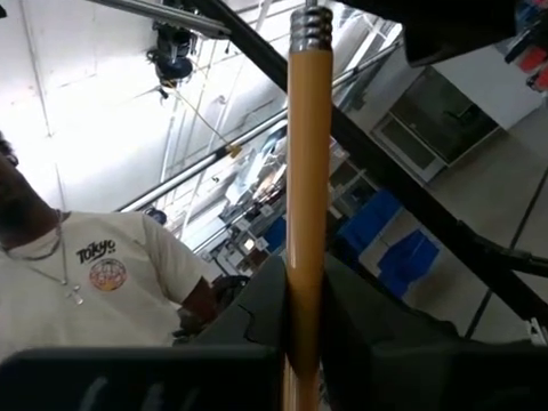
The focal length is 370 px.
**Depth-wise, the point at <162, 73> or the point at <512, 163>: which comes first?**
point at <162, 73>

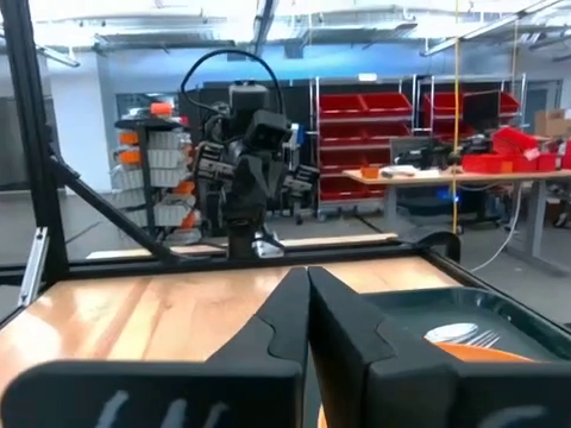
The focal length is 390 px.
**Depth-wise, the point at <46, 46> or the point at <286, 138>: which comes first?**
point at <286, 138>

